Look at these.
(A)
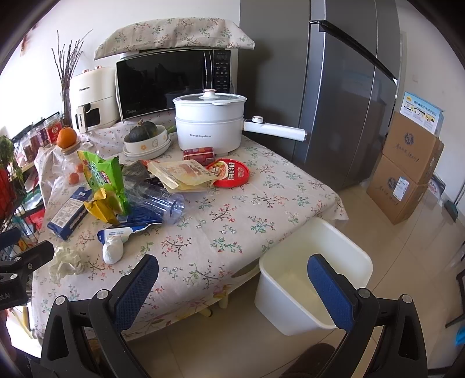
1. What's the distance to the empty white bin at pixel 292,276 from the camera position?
0.532 m
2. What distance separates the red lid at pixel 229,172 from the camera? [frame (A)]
0.451 m
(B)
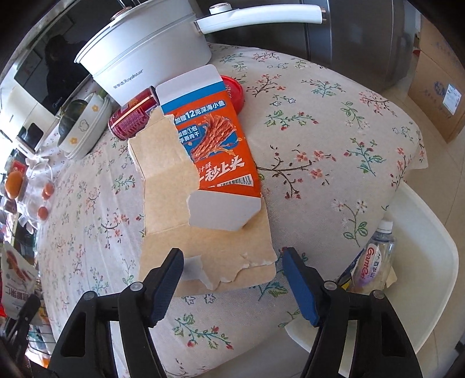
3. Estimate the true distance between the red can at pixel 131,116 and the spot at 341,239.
0.286 m
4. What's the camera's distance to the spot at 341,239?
0.113 m
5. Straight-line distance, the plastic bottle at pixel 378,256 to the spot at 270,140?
0.141 m
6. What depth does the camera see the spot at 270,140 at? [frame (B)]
0.161 m
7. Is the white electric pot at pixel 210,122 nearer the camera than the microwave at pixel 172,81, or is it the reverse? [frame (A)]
the white electric pot
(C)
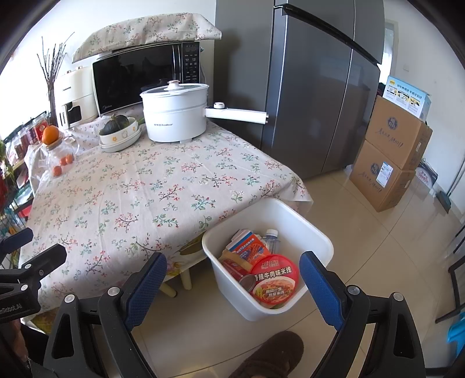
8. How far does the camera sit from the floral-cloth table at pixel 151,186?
0.383 m
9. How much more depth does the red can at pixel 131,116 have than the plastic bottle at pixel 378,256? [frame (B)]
0.101 m
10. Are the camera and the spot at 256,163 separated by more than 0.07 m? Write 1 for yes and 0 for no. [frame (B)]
1
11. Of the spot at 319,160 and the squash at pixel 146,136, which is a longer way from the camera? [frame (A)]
the spot at 319,160
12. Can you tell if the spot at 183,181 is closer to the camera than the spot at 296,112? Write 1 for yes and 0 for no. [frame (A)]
1
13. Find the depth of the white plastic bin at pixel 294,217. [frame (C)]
0.413 m
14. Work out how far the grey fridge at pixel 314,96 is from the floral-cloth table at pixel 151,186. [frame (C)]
0.661 m
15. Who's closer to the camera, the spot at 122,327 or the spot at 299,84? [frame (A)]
the spot at 122,327
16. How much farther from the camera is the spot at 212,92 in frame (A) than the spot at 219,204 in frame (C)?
0.132 m
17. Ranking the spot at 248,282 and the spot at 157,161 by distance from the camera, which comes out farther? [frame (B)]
the spot at 157,161
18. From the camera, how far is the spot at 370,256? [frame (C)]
0.608 m
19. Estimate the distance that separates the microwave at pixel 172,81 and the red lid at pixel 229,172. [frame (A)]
0.453 m
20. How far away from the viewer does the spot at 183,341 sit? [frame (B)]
0.117 m
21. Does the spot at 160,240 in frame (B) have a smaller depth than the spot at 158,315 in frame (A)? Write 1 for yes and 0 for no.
1
